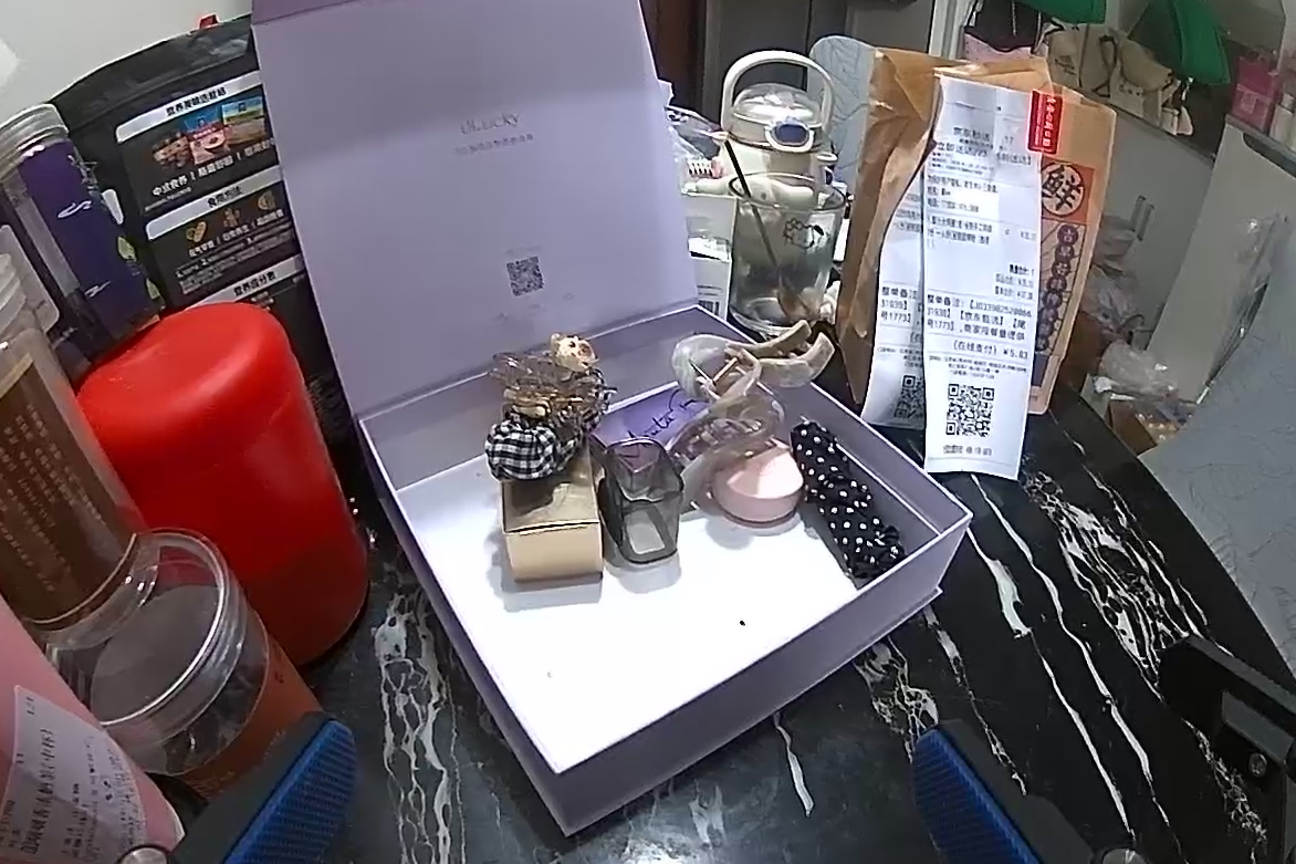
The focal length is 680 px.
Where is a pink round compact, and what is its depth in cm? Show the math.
Pixel: (762, 487)
Edges: (721, 507), (800, 472)
Span in pixels = √((800 − 721)² + (507 − 472)²) = 86 px
Real span ≈ 4.6 cm
Distance = focal length × real span ÷ span in pixels = 680 × 4.6 ÷ 86 = 36.4 cm
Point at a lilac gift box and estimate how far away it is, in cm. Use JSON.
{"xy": [461, 92], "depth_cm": 29.4}
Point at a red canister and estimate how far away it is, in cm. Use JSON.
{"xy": [202, 417], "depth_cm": 19.8}
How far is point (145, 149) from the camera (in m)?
0.22
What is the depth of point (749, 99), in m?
0.48
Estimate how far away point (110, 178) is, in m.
0.22
